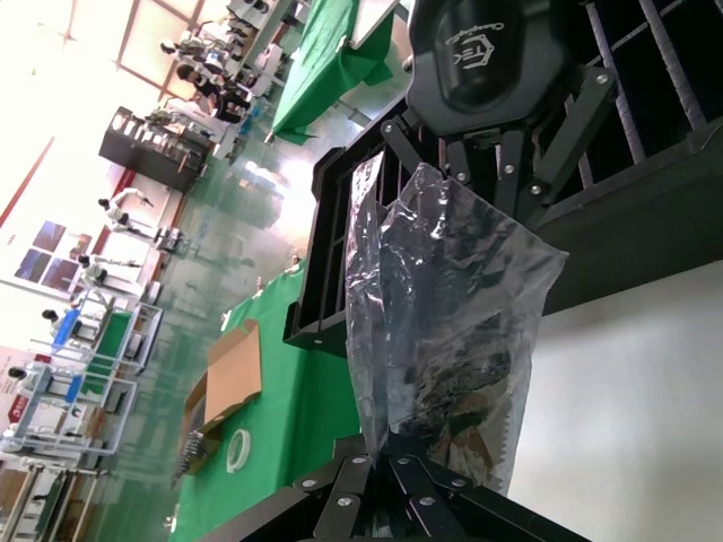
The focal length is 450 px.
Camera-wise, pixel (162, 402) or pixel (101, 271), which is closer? pixel (162, 402)
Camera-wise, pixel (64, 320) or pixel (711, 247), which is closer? pixel (711, 247)
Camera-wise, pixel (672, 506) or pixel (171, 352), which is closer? pixel (672, 506)
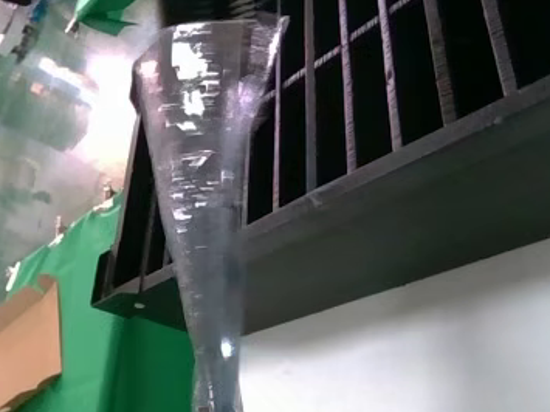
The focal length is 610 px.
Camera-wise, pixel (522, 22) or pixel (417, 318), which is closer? pixel (522, 22)
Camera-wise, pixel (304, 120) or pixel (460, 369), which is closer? pixel (460, 369)
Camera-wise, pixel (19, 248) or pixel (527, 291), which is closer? pixel (527, 291)
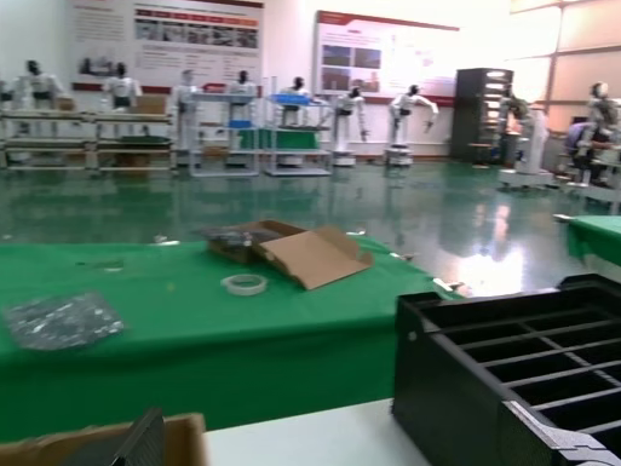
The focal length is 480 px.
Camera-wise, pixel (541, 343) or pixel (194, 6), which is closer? pixel (541, 343)
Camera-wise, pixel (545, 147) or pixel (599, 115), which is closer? pixel (599, 115)
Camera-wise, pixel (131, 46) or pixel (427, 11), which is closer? pixel (131, 46)
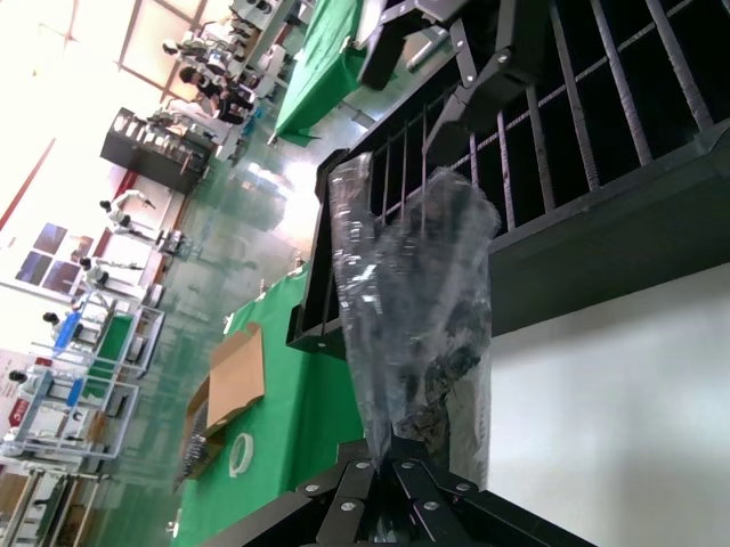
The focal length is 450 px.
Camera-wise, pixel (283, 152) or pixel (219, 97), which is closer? pixel (283, 152)
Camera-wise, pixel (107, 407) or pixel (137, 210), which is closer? pixel (107, 407)
